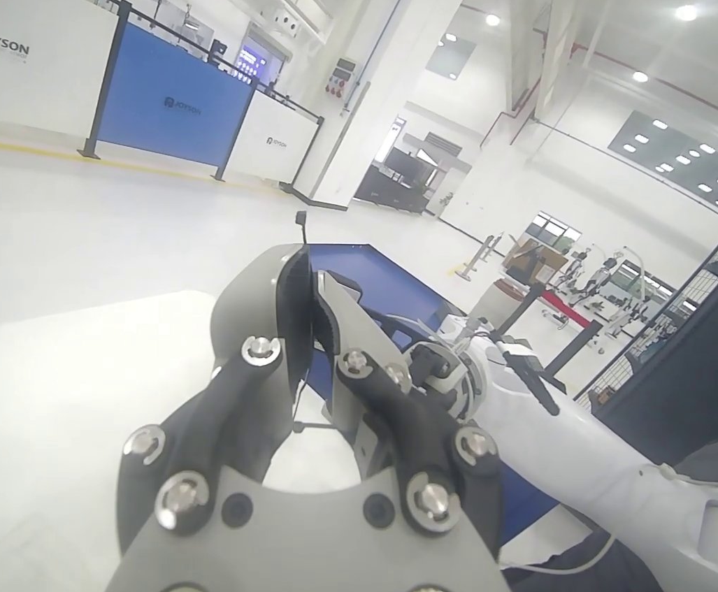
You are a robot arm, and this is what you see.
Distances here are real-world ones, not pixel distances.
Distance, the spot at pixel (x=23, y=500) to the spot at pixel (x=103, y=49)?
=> Approximately 10.1 ft.
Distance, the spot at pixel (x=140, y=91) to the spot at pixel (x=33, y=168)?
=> Approximately 3.6 ft.
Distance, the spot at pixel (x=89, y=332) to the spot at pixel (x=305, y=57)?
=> Approximately 19.8 ft.
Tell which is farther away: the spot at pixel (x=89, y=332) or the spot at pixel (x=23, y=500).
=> The spot at pixel (x=89, y=332).
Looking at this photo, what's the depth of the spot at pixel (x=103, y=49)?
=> Approximately 6.6 ft.
